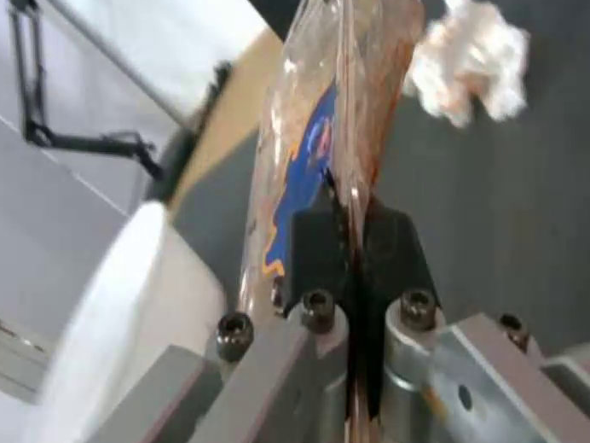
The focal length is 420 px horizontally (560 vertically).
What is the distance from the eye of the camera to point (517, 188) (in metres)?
0.211

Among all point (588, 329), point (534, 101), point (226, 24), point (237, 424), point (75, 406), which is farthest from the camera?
point (226, 24)

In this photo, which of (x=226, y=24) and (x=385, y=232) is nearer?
(x=385, y=232)

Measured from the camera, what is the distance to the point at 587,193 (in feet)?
0.604

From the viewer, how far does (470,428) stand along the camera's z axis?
0.247 feet

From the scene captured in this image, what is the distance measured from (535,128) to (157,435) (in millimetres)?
223

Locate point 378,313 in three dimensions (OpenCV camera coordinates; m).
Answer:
(0.020, 0.016, 0.097)

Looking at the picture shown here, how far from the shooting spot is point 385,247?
110 millimetres

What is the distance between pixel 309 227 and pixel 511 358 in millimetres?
58

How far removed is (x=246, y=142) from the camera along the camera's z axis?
58.7 cm

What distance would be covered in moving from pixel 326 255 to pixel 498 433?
0.051 meters

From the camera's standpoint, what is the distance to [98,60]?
37.07 inches

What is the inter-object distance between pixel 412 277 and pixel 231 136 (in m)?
0.581

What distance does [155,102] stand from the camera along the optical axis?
1.024m

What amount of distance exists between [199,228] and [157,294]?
25.9 centimetres

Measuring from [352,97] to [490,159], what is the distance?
14.1 centimetres

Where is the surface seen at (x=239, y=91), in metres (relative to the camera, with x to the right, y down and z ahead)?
(-0.099, -0.173, 0.737)

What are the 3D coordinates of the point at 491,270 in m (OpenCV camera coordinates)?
(0.097, 0.018, 0.204)

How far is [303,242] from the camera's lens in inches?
4.39

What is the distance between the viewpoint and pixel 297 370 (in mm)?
76

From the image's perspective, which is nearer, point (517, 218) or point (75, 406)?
point (517, 218)

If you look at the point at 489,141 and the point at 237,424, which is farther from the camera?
the point at 489,141

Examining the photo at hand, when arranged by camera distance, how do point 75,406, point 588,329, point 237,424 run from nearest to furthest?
point 237,424
point 588,329
point 75,406
